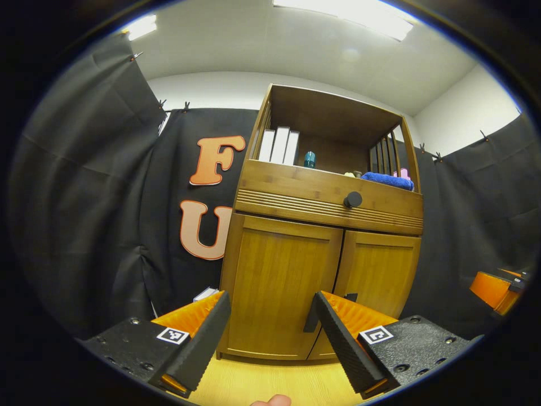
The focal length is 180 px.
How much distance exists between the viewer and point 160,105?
818 millimetres

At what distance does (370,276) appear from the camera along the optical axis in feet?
1.294

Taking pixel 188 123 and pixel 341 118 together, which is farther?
pixel 188 123

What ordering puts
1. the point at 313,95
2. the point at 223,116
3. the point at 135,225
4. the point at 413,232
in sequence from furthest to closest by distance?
the point at 223,116 > the point at 135,225 > the point at 313,95 > the point at 413,232

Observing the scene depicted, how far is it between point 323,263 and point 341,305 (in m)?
0.296

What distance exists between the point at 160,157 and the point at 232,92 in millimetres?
1180

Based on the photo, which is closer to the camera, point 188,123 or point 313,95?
point 313,95

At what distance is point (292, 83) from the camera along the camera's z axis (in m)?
1.523

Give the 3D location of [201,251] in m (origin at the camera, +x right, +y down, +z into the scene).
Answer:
(-0.332, 0.261, 0.793)

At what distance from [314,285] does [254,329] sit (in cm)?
21.3

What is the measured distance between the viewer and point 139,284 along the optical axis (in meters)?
0.679

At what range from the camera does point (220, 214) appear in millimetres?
796

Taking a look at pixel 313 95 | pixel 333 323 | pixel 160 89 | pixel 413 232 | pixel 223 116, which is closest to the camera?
pixel 333 323

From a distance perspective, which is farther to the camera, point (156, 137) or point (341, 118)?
point (156, 137)

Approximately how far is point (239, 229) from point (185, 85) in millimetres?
2125

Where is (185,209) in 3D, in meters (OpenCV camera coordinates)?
(-0.419, 0.035, 0.815)

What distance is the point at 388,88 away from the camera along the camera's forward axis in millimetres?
1357

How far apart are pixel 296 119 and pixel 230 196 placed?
50.6cm

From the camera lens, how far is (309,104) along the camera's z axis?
2.088 feet

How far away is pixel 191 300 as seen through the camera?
2.620 ft

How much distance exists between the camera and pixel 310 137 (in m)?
0.835

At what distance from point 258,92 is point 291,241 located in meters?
1.730

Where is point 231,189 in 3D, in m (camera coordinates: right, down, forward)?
(-0.176, -0.069, 0.807)
